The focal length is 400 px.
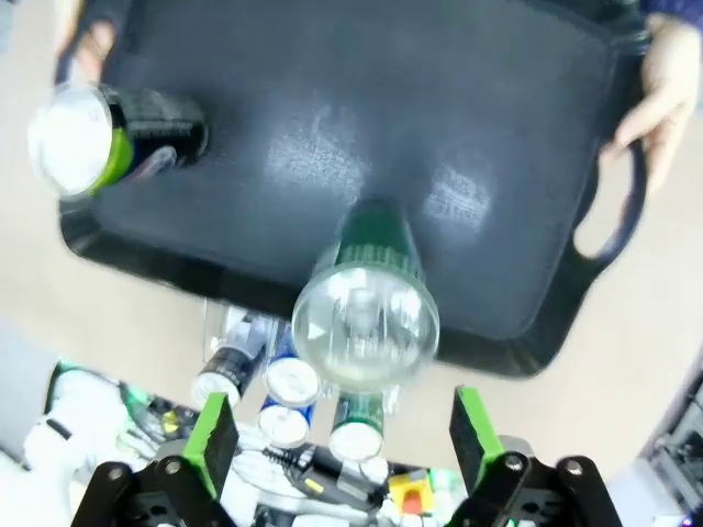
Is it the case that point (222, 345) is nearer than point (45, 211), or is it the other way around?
point (222, 345)

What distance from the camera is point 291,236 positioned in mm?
405

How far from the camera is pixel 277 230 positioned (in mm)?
404

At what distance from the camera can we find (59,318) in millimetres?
515

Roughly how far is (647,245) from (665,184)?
83mm

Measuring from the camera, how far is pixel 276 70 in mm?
348

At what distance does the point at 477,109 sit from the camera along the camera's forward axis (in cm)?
35.2

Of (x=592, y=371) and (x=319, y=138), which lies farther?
(x=592, y=371)

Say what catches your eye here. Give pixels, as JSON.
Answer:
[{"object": "Pepsi can", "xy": [82, 136]}]

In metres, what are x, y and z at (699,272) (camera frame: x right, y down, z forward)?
(0.502, 0.000, 0.422)

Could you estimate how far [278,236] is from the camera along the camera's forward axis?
1.332ft

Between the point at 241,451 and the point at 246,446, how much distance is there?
0.71 inches

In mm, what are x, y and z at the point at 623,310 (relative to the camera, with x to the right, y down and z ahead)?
(361, 49, 447)

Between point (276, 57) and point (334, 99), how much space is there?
0.235 ft

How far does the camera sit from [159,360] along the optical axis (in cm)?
51.7

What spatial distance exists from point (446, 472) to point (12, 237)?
897 millimetres

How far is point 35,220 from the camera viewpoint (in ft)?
1.534

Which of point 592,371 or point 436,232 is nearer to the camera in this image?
point 436,232
